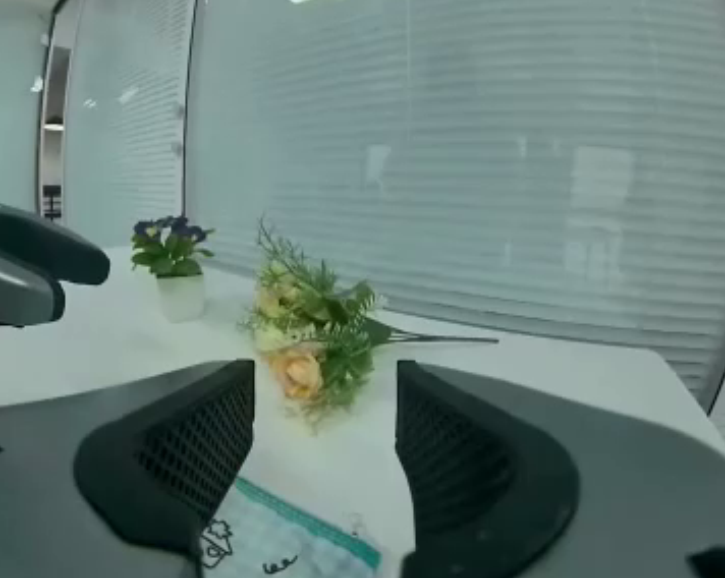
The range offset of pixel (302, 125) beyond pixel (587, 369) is 146 mm.
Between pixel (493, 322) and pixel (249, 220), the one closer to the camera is pixel (493, 322).
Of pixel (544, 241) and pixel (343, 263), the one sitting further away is pixel (343, 263).
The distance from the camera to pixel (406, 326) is 454 mm.
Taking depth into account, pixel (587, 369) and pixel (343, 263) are 392 mm apart.
